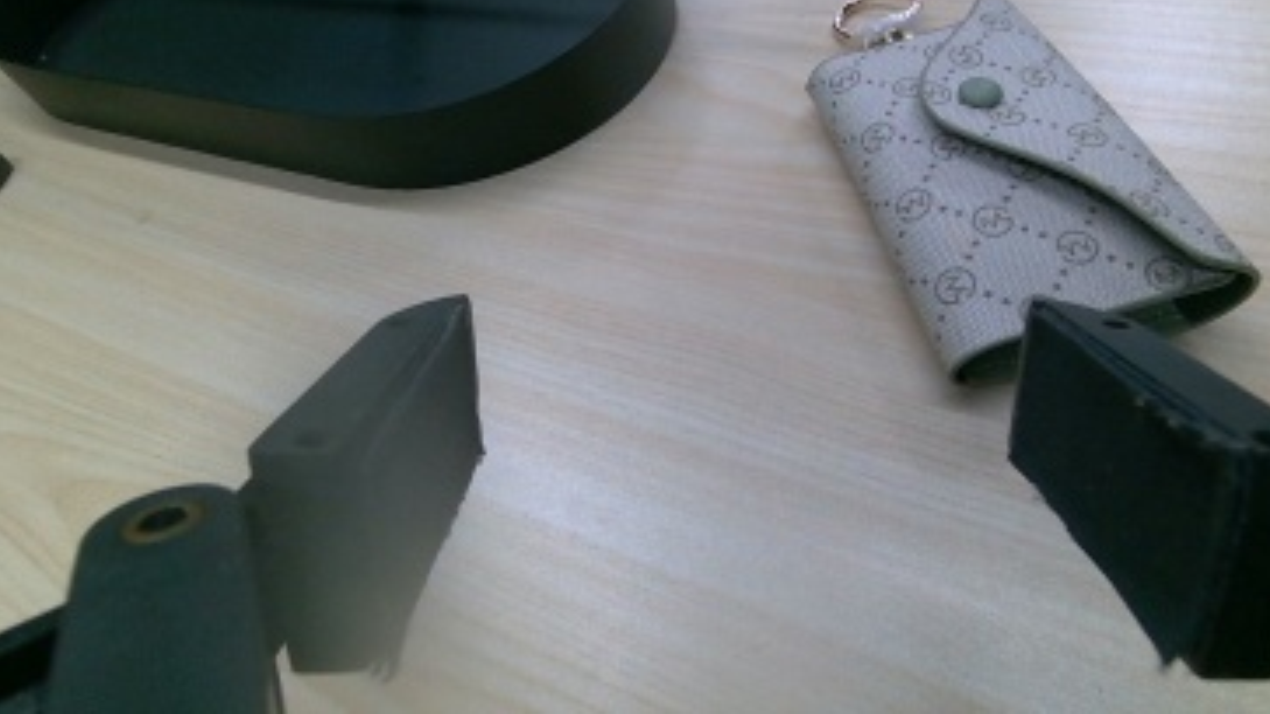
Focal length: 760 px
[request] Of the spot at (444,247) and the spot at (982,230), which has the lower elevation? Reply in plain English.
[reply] It's the spot at (444,247).
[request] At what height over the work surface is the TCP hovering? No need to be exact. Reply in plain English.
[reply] The drop is 0.06 metres.
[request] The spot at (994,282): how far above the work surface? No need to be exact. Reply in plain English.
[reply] Its height is 0.02 metres.
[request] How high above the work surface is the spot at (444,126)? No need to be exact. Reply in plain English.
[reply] Its height is 0.02 metres.
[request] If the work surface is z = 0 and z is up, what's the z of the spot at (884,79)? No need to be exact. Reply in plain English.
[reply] Its height is 0.02 metres.
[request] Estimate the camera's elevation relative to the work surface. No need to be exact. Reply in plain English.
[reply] The camera is at 0.15 metres.
